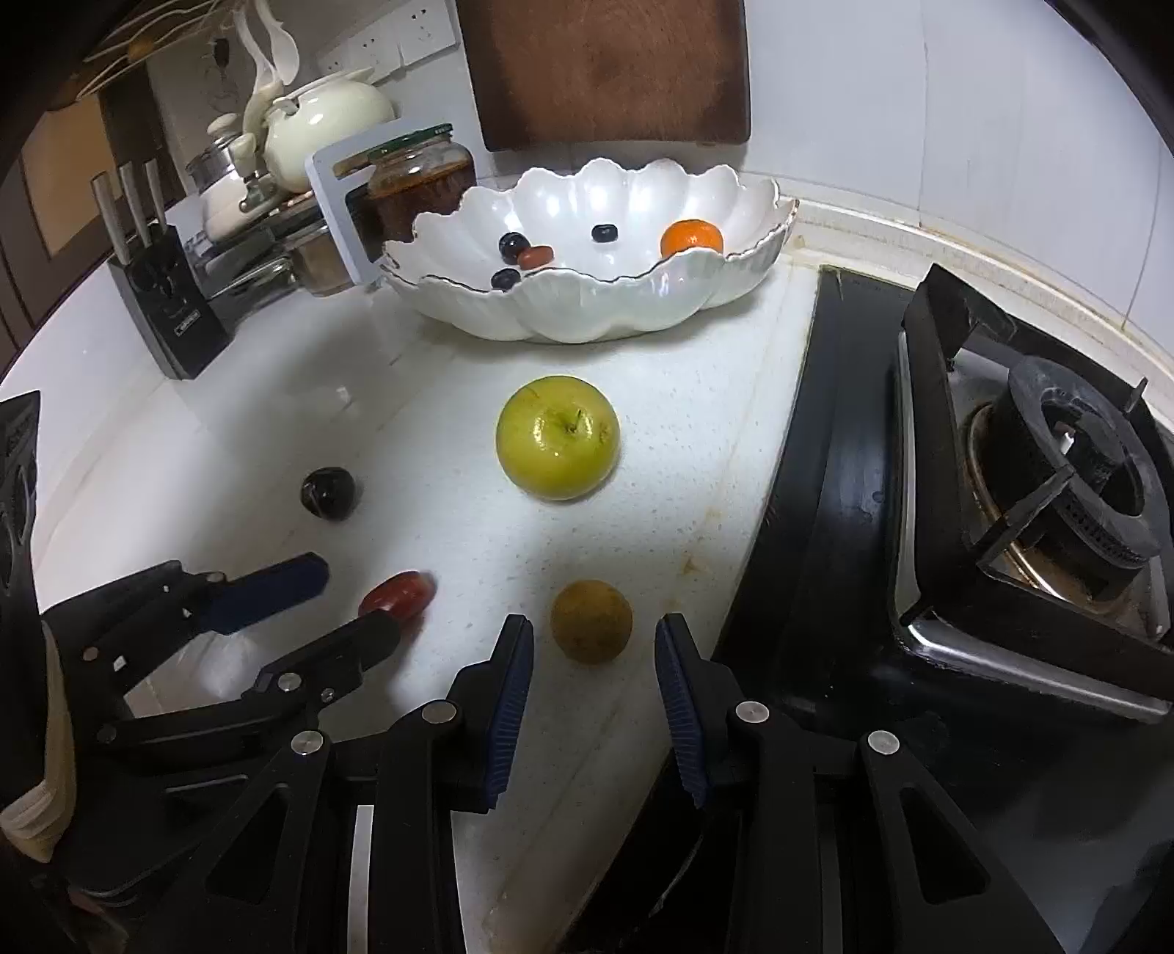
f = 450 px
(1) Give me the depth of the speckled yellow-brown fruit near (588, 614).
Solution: 13.5 cm
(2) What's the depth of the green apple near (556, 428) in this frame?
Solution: 15.9 cm
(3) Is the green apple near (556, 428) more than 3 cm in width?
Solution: Yes
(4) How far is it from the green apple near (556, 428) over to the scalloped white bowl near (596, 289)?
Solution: 7.3 cm
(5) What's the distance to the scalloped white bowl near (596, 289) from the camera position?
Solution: 18.3 cm
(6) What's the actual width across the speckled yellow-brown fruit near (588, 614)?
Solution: 2.6 cm
